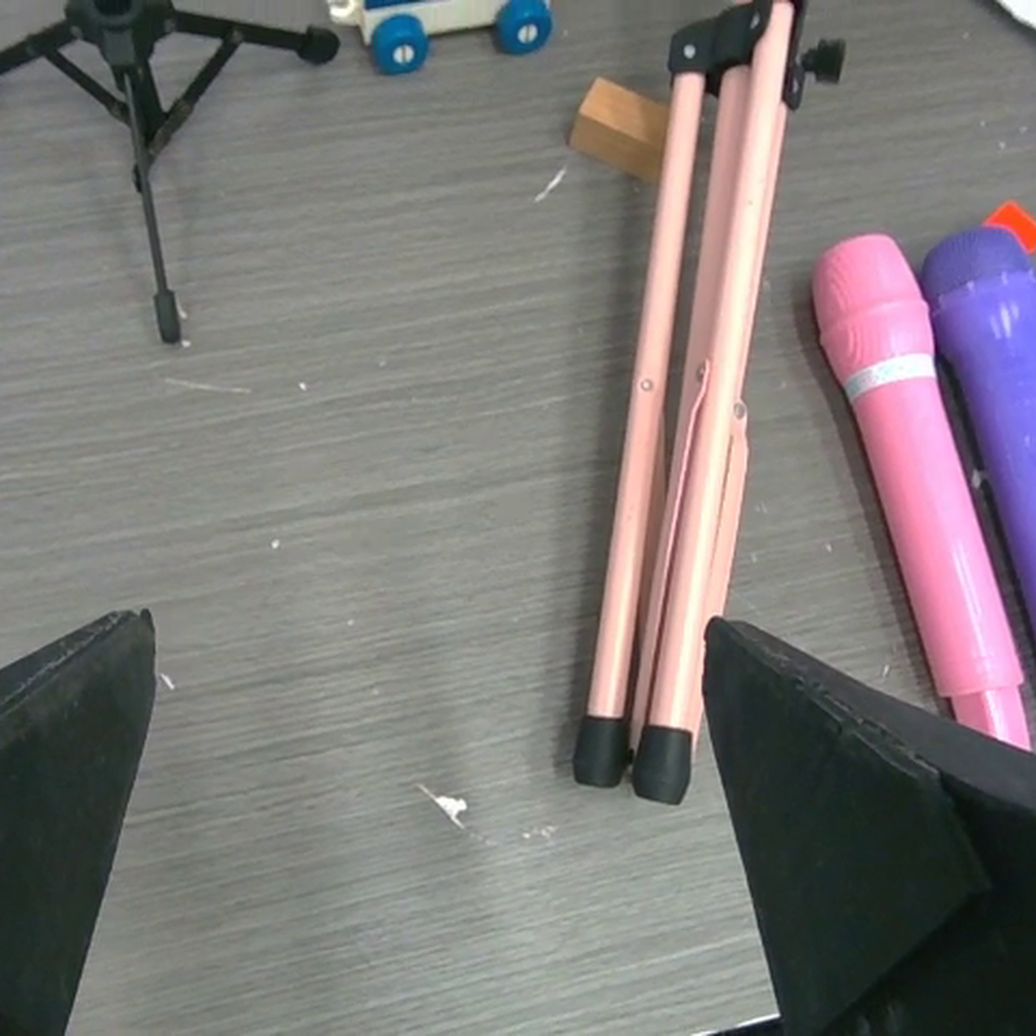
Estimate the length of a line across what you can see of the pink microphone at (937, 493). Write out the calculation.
True size ≈ 3.5 cm
Edge pixels: (882, 508), (968, 485)
Size in the image = √((968 − 882)² + (508 − 485)²) = 89 px
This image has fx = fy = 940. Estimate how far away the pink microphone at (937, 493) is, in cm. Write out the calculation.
Depth = focal length × true size ÷ size in the image = 940 × 3.5 ÷ 89 = 37.0 cm
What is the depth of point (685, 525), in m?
0.34
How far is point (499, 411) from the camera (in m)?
0.41
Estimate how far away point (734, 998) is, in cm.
34.9
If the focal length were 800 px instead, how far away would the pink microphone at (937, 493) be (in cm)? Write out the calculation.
Depth = focal length × true size ÷ size in the image = 800 × 3.5 ÷ 89 = 31.5 cm
